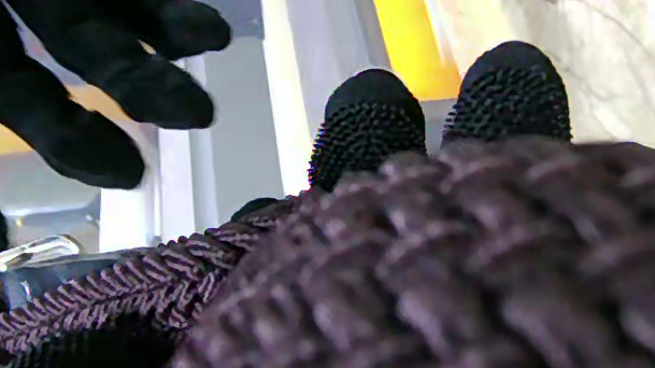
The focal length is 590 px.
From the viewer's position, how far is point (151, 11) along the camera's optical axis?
0.643ft

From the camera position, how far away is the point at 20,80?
0.183 metres

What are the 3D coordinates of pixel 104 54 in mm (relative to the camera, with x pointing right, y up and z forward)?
(-67, 39, 180)

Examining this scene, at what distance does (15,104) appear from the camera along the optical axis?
0.604 ft

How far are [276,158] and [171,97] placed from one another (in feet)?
1.066

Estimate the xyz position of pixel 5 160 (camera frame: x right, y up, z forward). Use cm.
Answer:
(-26.9, 2.0, 50.2)

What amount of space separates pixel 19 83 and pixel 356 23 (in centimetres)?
43.8

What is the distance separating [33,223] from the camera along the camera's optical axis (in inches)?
18.68

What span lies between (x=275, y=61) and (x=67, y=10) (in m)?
0.384

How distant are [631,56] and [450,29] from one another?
31.1 centimetres

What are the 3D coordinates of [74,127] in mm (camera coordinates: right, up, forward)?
(-80, 18, 190)

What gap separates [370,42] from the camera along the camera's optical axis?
0.573m

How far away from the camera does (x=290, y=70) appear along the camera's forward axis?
21.83 inches

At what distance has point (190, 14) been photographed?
0.200 metres

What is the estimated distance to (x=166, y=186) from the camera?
1.618 ft

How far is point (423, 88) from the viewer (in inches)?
21.62
